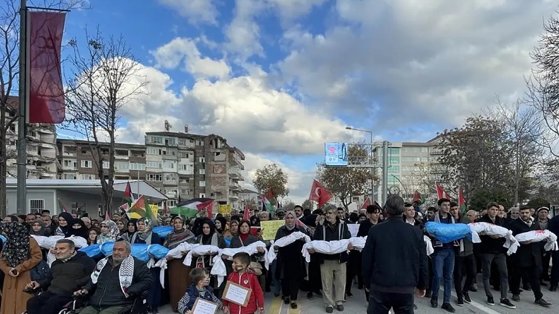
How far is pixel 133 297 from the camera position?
5587 millimetres

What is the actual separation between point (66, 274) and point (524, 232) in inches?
321

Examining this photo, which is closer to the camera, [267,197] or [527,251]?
[527,251]

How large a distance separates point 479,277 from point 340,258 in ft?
16.2

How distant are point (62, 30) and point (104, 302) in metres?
6.97

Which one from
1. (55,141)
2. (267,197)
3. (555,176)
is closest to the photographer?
(267,197)

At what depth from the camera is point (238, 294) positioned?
5.48m

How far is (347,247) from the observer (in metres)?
7.69

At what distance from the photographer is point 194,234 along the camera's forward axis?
9501mm

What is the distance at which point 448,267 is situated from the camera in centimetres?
758

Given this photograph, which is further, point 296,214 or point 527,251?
point 296,214

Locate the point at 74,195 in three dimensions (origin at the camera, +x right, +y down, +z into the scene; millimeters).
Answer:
(-16381, 3059, 34211)

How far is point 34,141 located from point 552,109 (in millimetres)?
42999

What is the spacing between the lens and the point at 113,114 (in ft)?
58.8

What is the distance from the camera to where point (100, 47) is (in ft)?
55.5

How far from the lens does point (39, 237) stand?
893 cm

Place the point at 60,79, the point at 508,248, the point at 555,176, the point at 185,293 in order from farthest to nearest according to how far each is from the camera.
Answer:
1. the point at 555,176
2. the point at 60,79
3. the point at 508,248
4. the point at 185,293

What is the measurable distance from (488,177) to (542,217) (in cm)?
1915

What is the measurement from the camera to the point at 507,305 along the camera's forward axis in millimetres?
7614

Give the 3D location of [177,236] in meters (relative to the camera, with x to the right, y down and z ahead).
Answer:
(-1.95, 1.52, 8.17)

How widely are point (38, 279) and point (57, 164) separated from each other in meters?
74.2

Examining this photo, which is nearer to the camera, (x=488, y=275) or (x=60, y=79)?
(x=488, y=275)

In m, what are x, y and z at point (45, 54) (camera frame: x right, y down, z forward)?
(-5.34, -2.34, 9.79)
